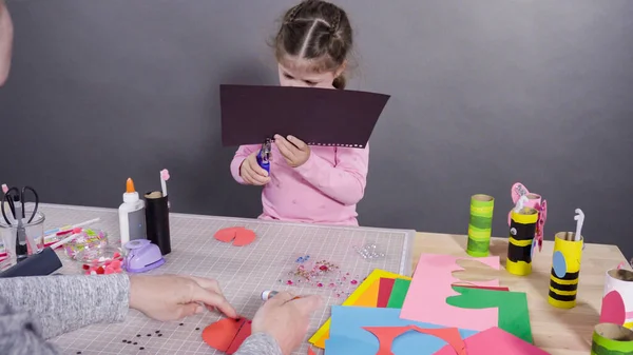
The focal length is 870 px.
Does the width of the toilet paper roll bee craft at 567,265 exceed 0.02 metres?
yes
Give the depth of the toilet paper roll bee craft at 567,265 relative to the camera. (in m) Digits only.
1.3
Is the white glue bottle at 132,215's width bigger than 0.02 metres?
yes
